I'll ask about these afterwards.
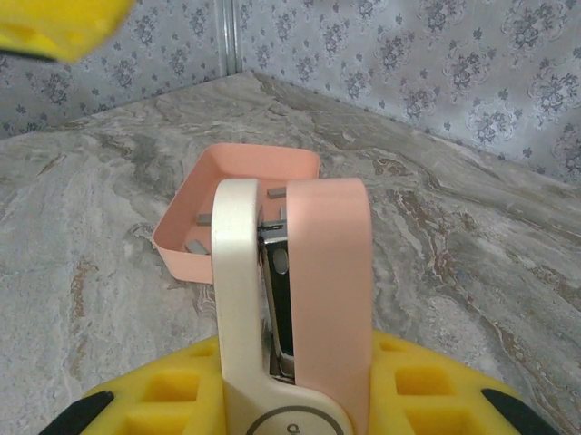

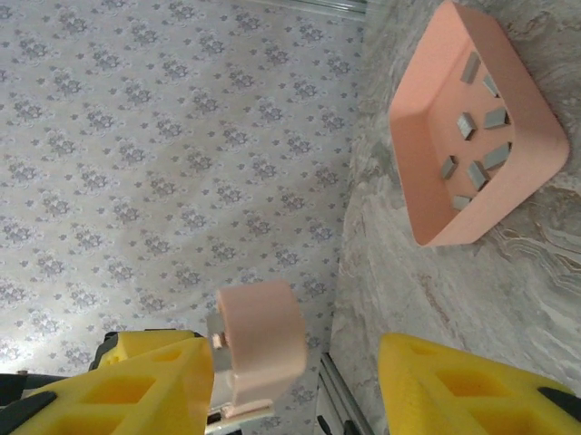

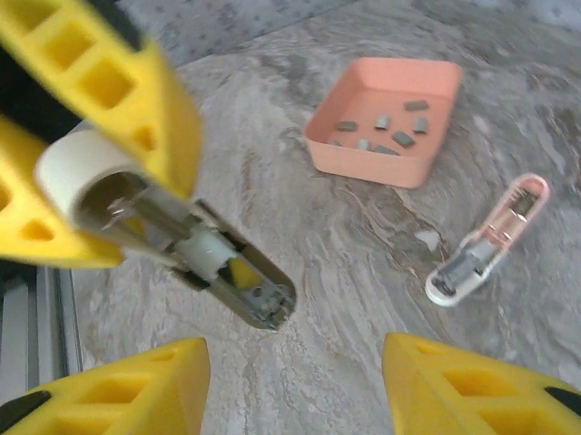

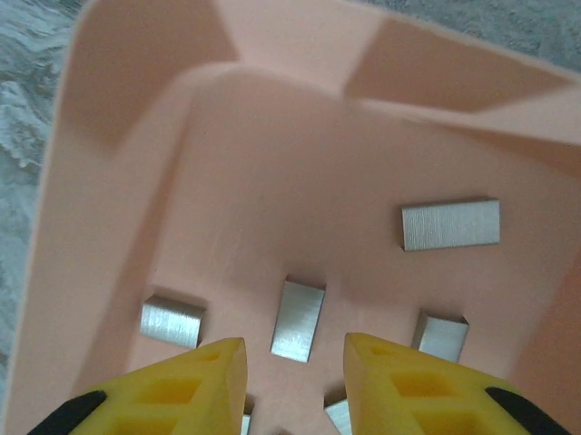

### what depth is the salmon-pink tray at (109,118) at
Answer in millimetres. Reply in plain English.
74 millimetres from the camera.

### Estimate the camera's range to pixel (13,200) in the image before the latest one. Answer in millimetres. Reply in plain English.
I'd estimate 80 millimetres.

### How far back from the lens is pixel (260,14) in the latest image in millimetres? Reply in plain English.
63 millimetres or so.

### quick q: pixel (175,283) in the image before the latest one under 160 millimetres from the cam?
no

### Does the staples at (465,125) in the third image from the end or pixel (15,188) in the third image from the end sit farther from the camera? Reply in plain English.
Pixel (15,188) in the third image from the end is further.

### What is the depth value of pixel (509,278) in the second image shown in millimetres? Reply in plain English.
It's 249 millimetres away.

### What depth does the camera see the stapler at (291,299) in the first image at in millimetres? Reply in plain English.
Its depth is about 66 millimetres.

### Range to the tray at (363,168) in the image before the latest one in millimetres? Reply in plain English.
341 millimetres from the camera.

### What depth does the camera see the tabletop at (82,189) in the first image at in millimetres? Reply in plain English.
Looks like 407 millimetres.

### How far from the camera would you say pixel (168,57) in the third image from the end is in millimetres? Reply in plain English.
The camera is 689 millimetres from pixel (168,57) in the third image from the end.

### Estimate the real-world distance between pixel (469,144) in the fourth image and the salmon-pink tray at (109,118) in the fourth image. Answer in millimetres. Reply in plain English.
Somewhere around 88 millimetres.

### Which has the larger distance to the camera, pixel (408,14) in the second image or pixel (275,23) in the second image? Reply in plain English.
Pixel (275,23) in the second image is further.

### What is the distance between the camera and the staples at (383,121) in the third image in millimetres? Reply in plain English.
The staples at (383,121) in the third image sits about 408 millimetres away.

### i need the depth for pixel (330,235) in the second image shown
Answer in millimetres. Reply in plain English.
743 millimetres or so.

